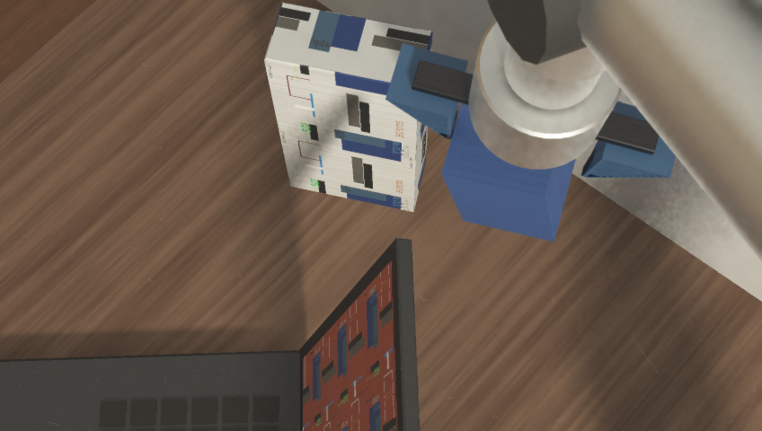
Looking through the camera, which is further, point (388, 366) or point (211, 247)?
point (211, 247)

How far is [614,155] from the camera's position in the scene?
0.542 meters

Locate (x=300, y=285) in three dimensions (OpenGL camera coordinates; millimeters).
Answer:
(-53, -46, -757)

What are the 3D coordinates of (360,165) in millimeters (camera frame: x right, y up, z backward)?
(-13, 32, -726)

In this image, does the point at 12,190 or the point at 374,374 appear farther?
the point at 12,190

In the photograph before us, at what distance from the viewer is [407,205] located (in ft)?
2.517

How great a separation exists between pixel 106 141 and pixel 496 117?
0.393 metres

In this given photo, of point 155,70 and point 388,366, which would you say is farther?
point 155,70

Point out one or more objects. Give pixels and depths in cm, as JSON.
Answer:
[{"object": "box", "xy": [345, 106], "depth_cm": 65.7}]

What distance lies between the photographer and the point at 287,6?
25.19 inches

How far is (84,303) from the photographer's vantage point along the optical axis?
2.476 ft

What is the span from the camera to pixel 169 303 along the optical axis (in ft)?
2.472

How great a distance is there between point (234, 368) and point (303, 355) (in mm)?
45

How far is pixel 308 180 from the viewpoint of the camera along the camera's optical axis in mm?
767

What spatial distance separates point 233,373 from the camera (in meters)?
0.723

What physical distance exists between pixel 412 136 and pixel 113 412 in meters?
0.253

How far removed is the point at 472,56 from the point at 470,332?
0.592ft

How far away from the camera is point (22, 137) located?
0.802 m
